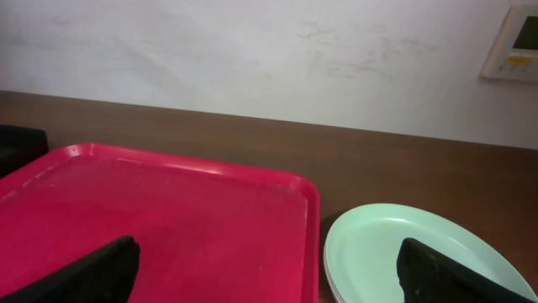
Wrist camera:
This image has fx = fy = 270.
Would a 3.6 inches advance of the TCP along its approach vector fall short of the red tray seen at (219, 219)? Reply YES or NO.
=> YES
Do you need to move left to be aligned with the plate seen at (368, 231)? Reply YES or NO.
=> NO
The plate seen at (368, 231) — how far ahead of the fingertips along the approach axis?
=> Around 0.188 meters
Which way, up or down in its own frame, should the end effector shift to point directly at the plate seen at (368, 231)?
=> Down
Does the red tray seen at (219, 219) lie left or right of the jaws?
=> Left
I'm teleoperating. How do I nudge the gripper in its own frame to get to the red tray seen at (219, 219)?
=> Left 0.060 meters, down 0.150 meters, forward 0.204 meters
